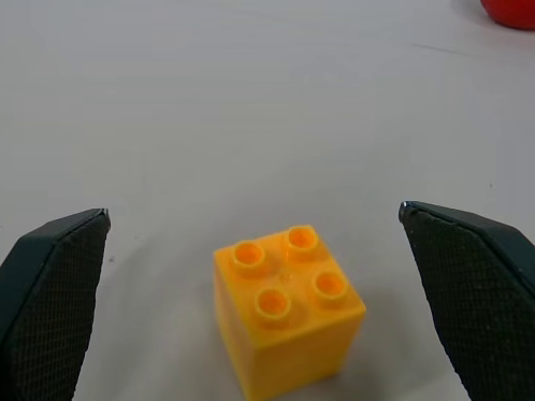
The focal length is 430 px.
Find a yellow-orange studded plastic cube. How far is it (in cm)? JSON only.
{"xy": [290, 312], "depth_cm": 10.1}
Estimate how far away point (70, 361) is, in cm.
7.5
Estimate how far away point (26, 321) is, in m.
0.06
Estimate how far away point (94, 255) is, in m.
0.09
